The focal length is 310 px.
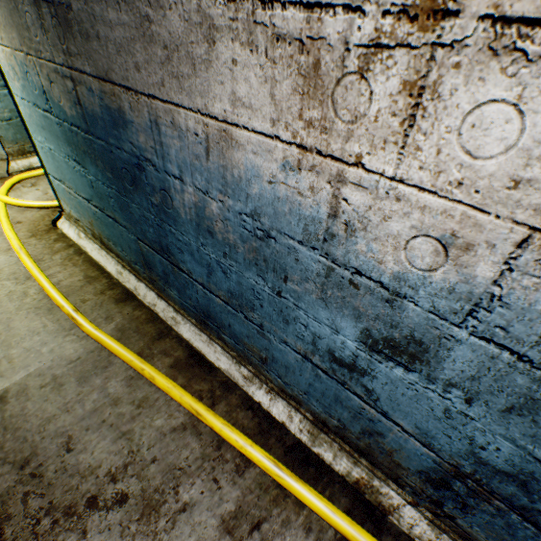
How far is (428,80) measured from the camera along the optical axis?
0.67m

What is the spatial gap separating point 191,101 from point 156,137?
14.2 inches

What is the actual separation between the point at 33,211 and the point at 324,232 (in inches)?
150

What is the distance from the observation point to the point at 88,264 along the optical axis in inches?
113

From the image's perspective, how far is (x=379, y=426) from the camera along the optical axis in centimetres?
137

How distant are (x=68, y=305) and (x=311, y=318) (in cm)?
207

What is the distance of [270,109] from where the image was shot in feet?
3.16

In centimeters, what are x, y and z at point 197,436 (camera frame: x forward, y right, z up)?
(179, -43, -98)

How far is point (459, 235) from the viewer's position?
0.77 meters

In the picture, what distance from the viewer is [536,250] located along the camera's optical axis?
680 mm

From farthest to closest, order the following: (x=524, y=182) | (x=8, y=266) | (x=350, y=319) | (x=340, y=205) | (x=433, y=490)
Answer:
(x=8, y=266) > (x=433, y=490) > (x=350, y=319) > (x=340, y=205) > (x=524, y=182)

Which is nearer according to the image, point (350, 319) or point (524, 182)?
point (524, 182)

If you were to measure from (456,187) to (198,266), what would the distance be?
1.38m

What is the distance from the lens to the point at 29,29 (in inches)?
69.6

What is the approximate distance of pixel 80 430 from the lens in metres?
1.79

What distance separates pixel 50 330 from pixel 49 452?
930 millimetres

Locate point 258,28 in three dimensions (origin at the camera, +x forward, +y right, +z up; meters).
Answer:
(0.87, -0.03, 0.67)

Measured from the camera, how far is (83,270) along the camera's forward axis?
2815 mm

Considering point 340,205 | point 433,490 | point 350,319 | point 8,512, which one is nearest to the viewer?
point 340,205

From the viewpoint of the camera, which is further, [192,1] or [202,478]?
[202,478]

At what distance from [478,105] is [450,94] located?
6 cm

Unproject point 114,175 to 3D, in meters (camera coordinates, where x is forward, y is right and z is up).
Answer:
(1.95, -0.97, 0.59)

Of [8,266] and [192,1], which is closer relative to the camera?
[192,1]
